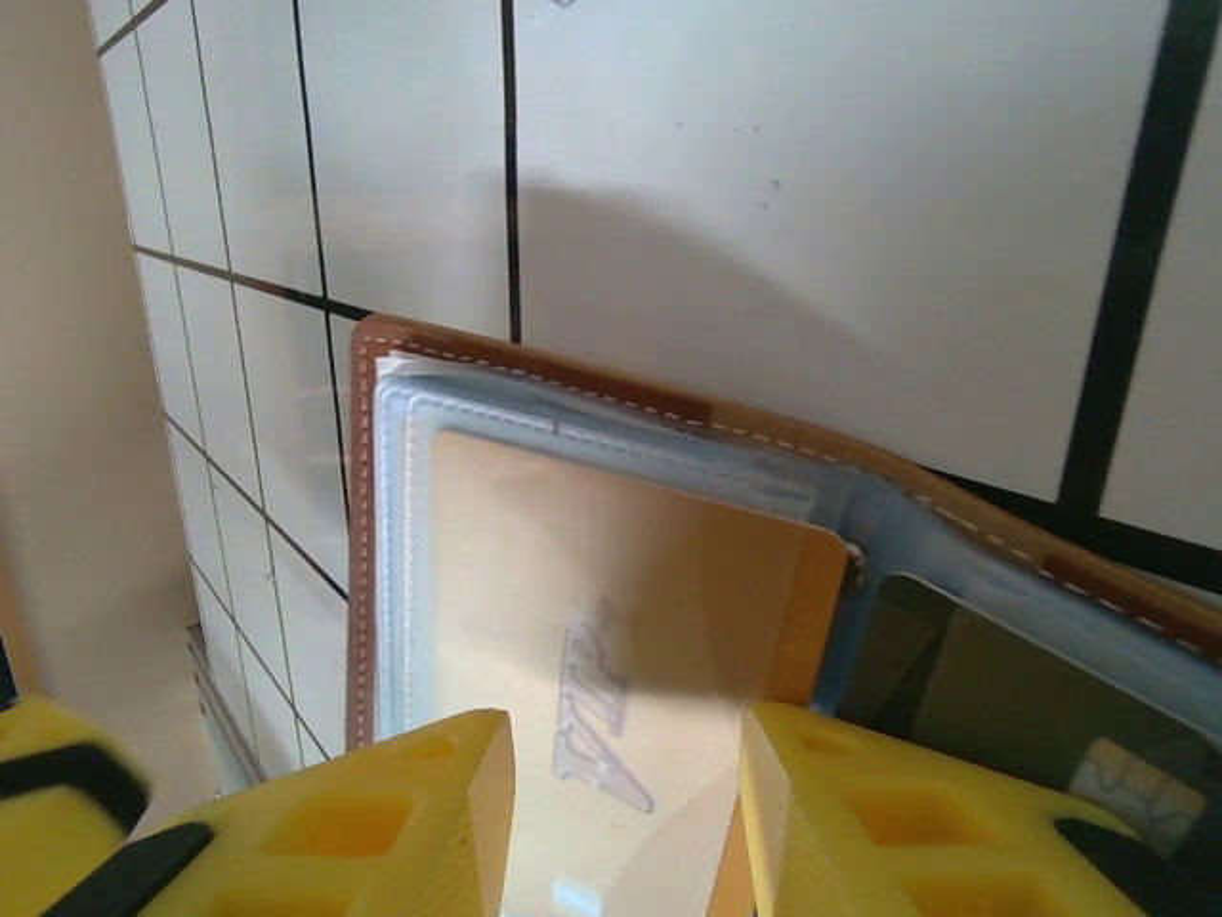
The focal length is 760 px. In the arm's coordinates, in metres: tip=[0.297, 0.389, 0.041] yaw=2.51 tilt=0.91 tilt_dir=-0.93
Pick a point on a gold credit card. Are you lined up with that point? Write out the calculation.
Gold credit card: pixel (611, 633)
Where the gripper would land if lowered vertically: (671, 723)
Error right in the image: about -0.008 m
Error up in the image: about 0.010 m
Image right, in the arm's axes = (cos(yaw), sin(yaw)) = (cos(2.51), sin(2.51)) = (-0.807, 0.590)
Image up, in the arm's axes = (-sin(yaw), cos(yaw)) = (-0.590, -0.807)
Move = error right * image right + error up * image up = -0.008 * (-0.807, 0.590) + 0.010 * (-0.590, -0.807) = (0.001, -0.013) m
Target = tip + move = (0.297, 0.389) + (0.001, -0.013) = (0.298, 0.376) m
Length of the move = sqrt(0.001^2 + (-0.013)^2) = 0.013 m
Lined up (within 0.02 m)? 0.013 < 0.02, so yes
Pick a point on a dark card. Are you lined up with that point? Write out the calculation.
Dark card: pixel (993, 709)
Where the gripper would land if lowered vertically: (671, 723)
Error right in the image: about 0.036 m
Error up in the image: about 0.014 m
Image right, in the arm's axes = (cos(yaw), sin(yaw)) = (cos(2.51), sin(2.51)) = (-0.807, 0.590)
Image up, in the arm's axes = (-sin(yaw), cos(yaw)) = (-0.590, -0.807)
Move = error right * image right + error up * image up = 0.036 * (-0.807, 0.590) + 0.014 * (-0.590, -0.807) = (-0.037, 0.010) m
Target = tip + move = (0.297, 0.389) + (-0.037, 0.010) = (0.260, 0.399) m
Length of the move = sqrt((-0.037)^2 + 0.010^2) = 0.038 m
Lined up (within 0.02 m)? 0.038 >= 0.02, so no
